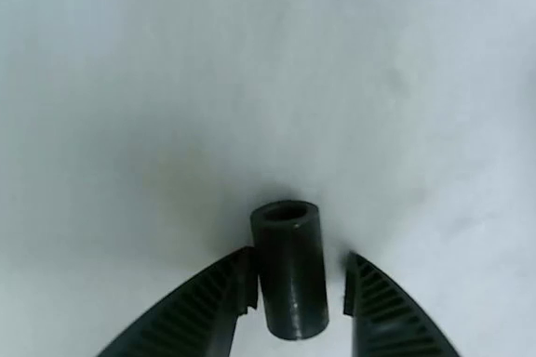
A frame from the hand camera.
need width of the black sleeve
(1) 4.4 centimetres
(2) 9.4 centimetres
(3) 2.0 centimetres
3
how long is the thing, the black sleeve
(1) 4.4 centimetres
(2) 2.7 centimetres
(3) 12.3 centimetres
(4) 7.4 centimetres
1
